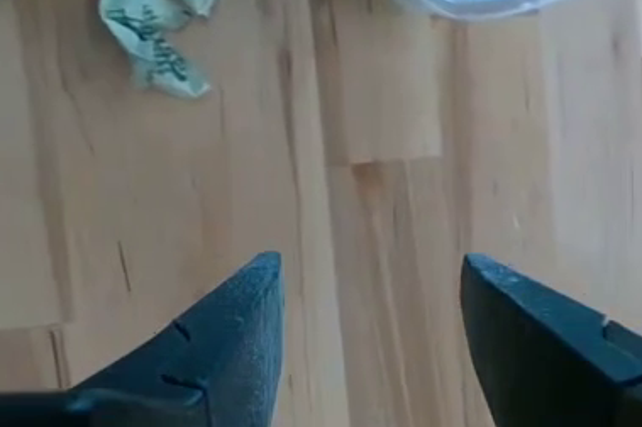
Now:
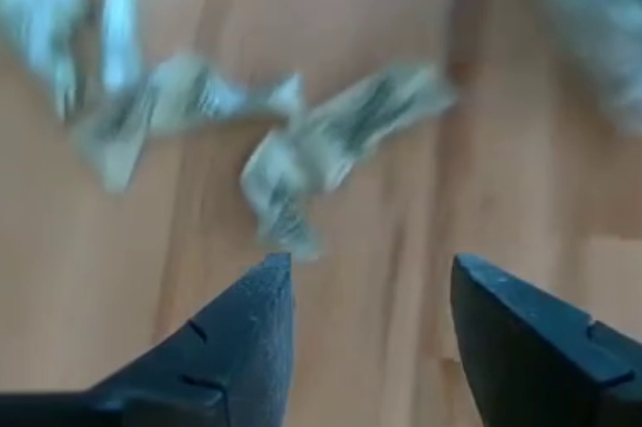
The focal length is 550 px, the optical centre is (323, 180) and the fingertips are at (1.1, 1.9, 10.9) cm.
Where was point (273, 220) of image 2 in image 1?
[147, 57]
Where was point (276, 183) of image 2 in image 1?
[141, 17]
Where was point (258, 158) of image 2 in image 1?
out of view
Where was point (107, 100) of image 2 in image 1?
out of view
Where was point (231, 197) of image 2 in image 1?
[90, 43]
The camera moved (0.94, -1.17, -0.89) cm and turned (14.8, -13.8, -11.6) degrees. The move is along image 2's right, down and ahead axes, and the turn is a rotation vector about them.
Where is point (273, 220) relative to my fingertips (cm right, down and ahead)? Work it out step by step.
In image 1: (147, 57)
Lens distortion: small
Without the rotation = (147, 57) rotated by (-14.8, 13.8, 11.6) degrees = (300, 185)
Shift in y = 185 - 220 = -35 px
Pixels from centre = 185 - 180 = 5 px
Depth = (focal length × move down - pixels from centre × move ahead) / shift = (550 × (-1.17) - 5 × (-0.89)) / (-35) = (-643.5 - (-4.45)) / (-35) = -639.05 / (-35) = 18.3 cm
Right of the camera = (x - centre x) × depth / focal length = (273 - 323) × 18.3 / 550 = -1.7 cm
Down from the camera = (y - centre y) × depth / focal length = (220 - 180) × 18.3 / 550 = 1.3 cm
Offset = (right, down, depth) - fingertips = (-1.7, 1.3, 18.3) - (1.1, 1.9, 10.9) = (-2.8, -0.6, 7.4) cm
Is that point where the fingertips would close? no
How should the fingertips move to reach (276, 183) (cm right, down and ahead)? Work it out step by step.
In image 1: (141, 17)
Lens distortion: small
Without the rotation = (141, 17) rotated by (-14.8, 13.8, 11.6) degrees = (303, 150)
Shift in y = 150 - 183 = -33 px
Pixels from centre = 150 - 180 = -30 px
Depth = (focal length × move down - pixels from centre × move ahead) / shift = (550 × (-1.17) - (-30) × (-0.89)) / (-33) = (-643.5 - 26.7) / (-33) = -670.2 / (-33) = 20.3 cm
Right of the camera = (x - centre x) × depth / focal length = (276 - 323) × 20.3 / 550 = -1.7 cm
Down from the camera = (y - centre y) × depth / focal length = (183 - 180) × 20.3 / 550 = 0.1 cm
Offset = (right, down, depth) - fingertips = (-1.7, 0.1, 20.3) - (1.1, 1.9, 10.9) = (-2.8, -1.8, 9.4) cm
Is that point where the fingertips would close? no
